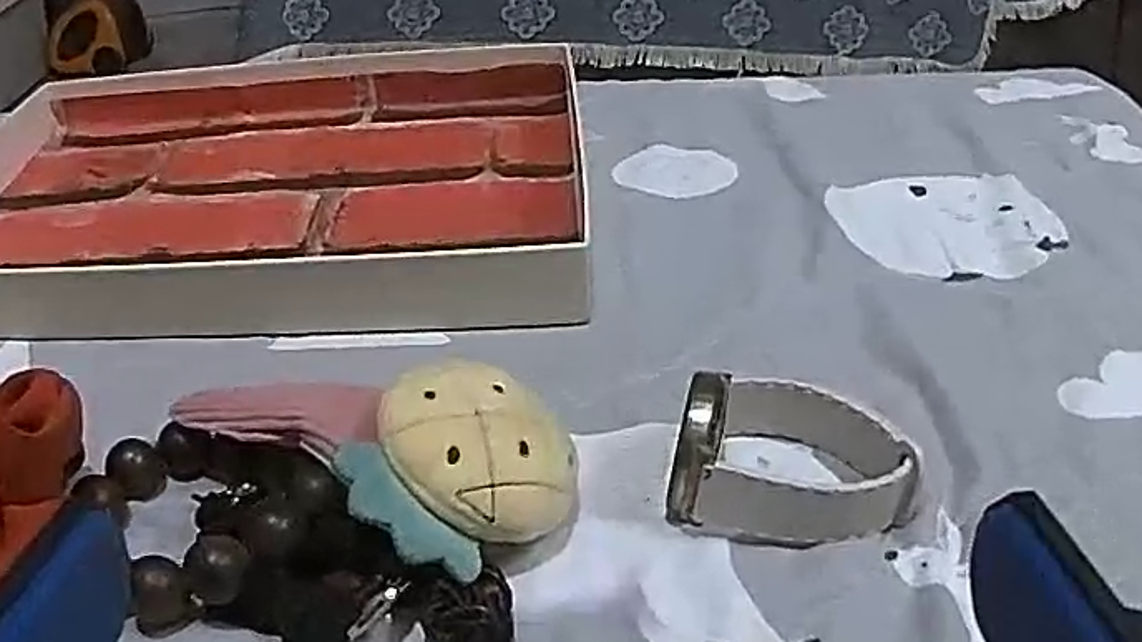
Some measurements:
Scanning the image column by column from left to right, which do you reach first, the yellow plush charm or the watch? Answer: the yellow plush charm
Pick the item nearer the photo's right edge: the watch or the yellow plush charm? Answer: the watch
